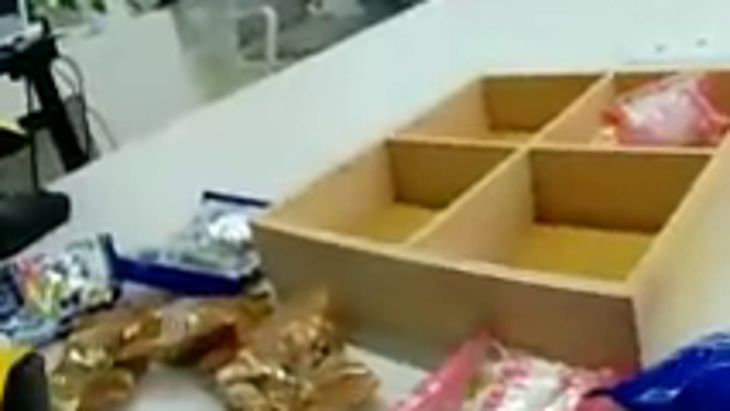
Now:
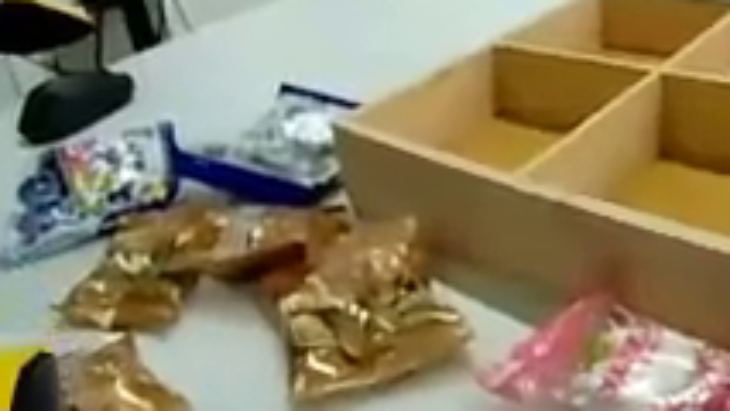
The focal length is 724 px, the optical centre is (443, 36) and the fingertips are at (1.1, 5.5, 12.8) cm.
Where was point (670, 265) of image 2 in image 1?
[534, 306]
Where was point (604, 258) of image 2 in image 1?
[481, 307]
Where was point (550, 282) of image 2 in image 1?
[441, 333]
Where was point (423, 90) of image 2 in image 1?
[327, 185]
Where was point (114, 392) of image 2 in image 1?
out of view
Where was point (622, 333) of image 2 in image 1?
[498, 366]
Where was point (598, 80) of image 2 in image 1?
[474, 160]
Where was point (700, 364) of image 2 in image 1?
[563, 382]
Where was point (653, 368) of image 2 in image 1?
[524, 390]
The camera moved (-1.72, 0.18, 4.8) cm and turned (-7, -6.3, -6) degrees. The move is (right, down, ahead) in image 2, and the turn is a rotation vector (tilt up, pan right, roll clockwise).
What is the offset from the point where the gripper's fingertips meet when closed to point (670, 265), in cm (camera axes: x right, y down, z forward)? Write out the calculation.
Same point in image 1: (534, 306)
Lens distortion: too large to triangulate
Depth by eye ≈ 19.8 cm
Right of the camera ≈ 6.6 cm
Down from the camera ≈ 6.7 cm
From the fingertips = (right, down, depth) − fingertips = (6.6, 6.7, 19.8) − (1.1, 5.5, 12.8) = (5.5, 1.2, 7.0) cm
Between the fingers? no
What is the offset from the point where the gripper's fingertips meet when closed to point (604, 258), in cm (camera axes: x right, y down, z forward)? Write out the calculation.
Same point in image 1: (481, 307)
Lens distortion: too large to triangulate
Depth by eye ≈ 21.6 cm
Right of the camera ≈ 5.1 cm
Down from the camera ≈ 7.0 cm
From the fingertips = (right, down, depth) − fingertips = (5.1, 7.0, 21.6) − (1.1, 5.5, 12.8) = (4.0, 1.5, 8.8) cm
Between the fingers? no
